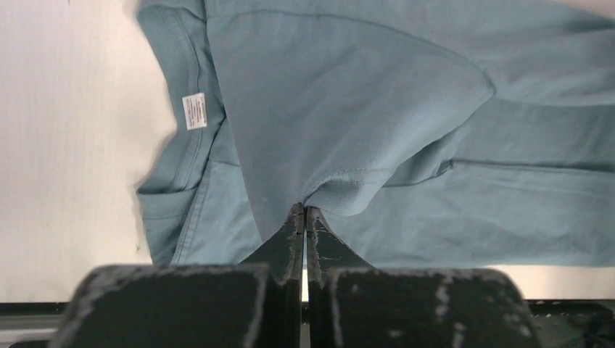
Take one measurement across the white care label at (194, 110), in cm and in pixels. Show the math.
Real size ≈ 2.5 cm
Edge pixels: (192, 95), (198, 128)
Size in pixels = √((198 - 192)² + (128 - 95)²) = 34 px
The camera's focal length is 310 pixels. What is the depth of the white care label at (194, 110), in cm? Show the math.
Distance from the camera = focal length · real size / size in pixels = 310 · 2.5 / 34 = 22.8 cm
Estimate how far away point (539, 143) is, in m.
0.324
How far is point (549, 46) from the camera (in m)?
0.283
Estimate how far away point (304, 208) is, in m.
0.138
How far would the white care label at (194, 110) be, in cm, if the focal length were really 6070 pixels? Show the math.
Distance from the camera = focal length · real size / size in pixels = 6070 · 2.5 / 34 = 446.3 cm
